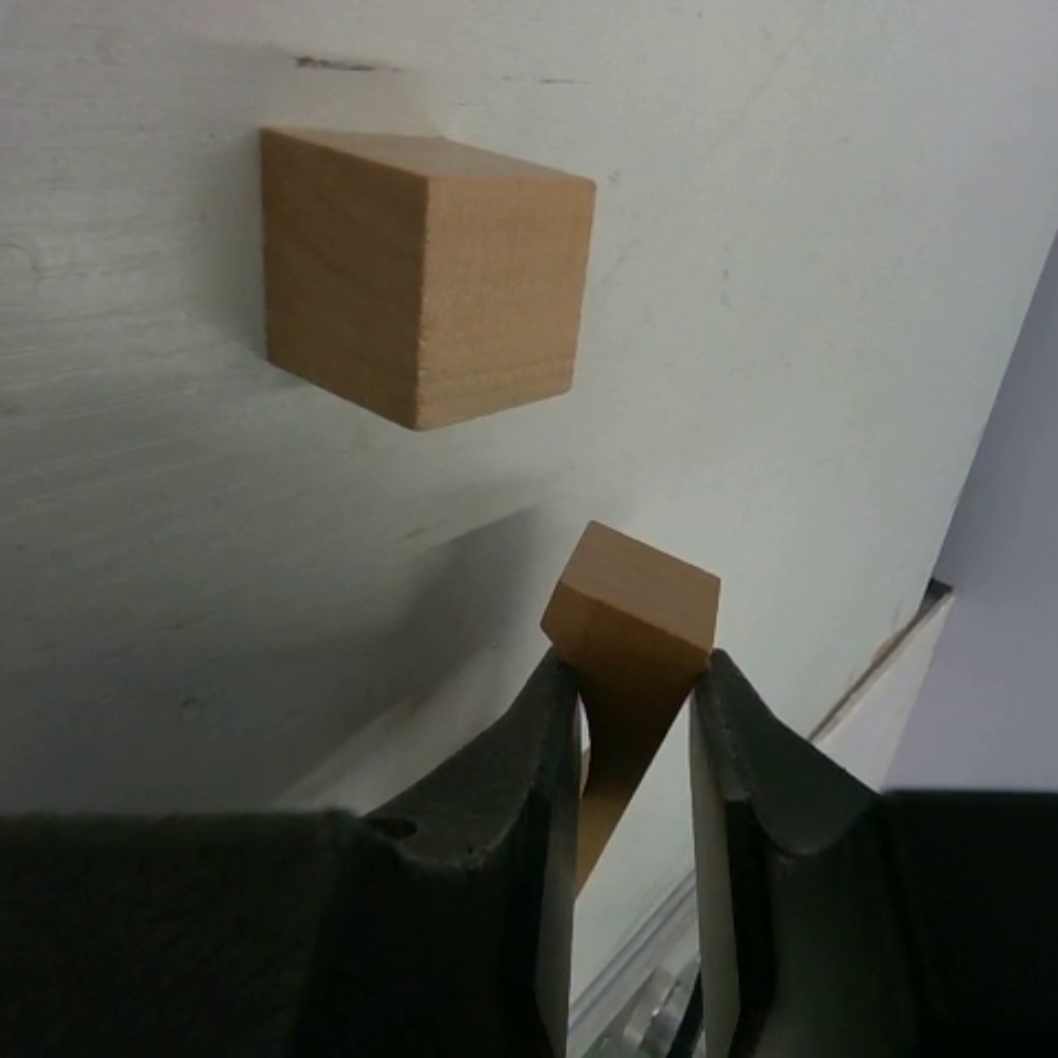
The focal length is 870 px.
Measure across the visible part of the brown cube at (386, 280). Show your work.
Real size ≈ 3.3 cm
Opposite edges: (265, 273), (582, 293)
Size in pixels = √((582 − 265)² + (293 − 273)²) = 318 px
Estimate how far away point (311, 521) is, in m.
0.110
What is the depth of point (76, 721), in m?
0.094
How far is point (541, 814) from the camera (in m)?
0.089
